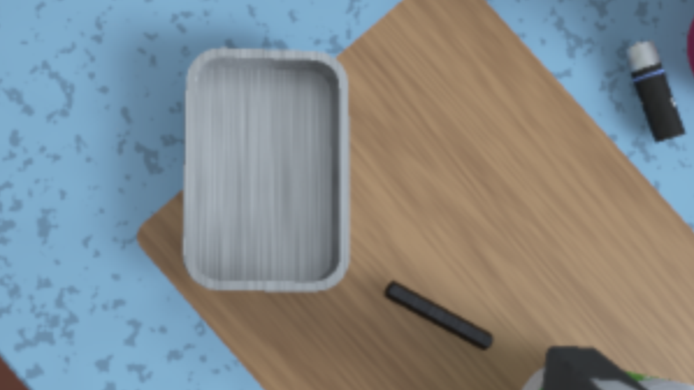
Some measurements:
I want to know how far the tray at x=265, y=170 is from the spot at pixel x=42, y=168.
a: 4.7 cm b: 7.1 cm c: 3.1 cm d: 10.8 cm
d
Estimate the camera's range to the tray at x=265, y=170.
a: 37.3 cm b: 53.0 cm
a
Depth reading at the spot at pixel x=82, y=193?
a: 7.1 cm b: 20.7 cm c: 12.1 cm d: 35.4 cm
d
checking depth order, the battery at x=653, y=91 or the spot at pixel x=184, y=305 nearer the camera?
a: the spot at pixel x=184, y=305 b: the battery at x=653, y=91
a
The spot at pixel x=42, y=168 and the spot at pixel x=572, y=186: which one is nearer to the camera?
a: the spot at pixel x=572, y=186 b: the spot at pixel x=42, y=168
b
